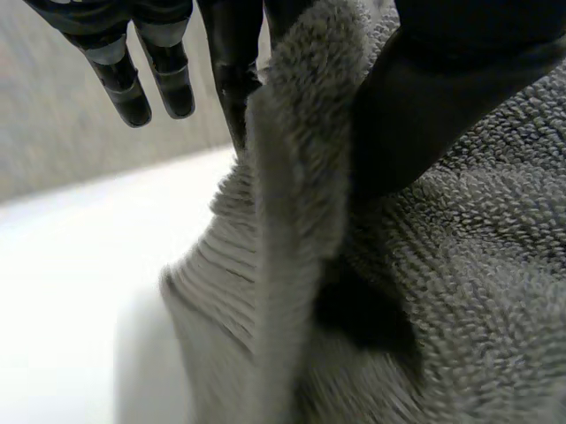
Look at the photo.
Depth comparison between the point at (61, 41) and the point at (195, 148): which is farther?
point at (195, 148)

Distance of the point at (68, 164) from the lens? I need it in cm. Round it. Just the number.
59

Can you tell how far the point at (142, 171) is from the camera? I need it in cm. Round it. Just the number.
62

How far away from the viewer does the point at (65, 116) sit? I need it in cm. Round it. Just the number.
56

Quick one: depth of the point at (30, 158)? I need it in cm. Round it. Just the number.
56

